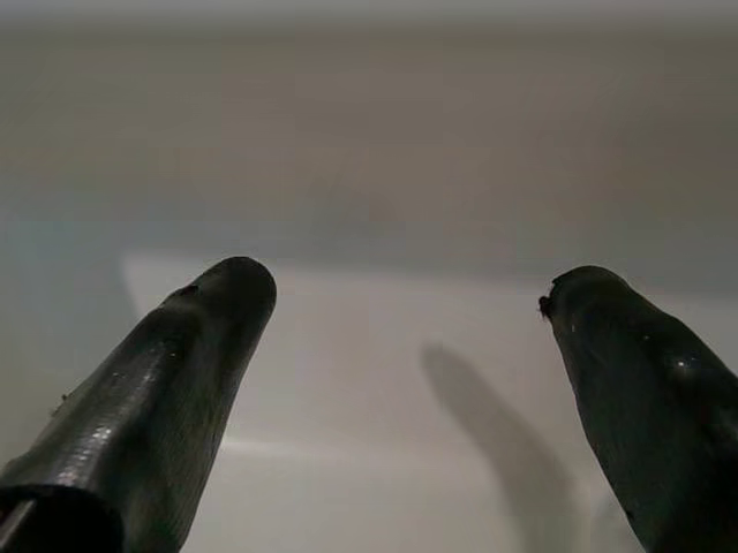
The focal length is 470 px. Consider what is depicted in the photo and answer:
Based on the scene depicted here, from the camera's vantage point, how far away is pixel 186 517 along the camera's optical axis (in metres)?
0.07

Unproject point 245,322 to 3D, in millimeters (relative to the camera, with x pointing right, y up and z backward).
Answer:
(-23, -9, -86)

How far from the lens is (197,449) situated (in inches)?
2.65

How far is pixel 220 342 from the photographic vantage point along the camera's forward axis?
7.4cm

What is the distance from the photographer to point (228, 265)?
12.1cm

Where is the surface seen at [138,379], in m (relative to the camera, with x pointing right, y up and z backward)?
(-0.029, -0.014, -0.060)

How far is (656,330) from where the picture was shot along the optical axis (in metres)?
0.07

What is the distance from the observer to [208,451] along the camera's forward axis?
0.07 meters

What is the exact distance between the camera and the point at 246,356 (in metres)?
0.09

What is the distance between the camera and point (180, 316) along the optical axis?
2.78 inches

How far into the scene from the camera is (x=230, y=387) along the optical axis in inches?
3.08
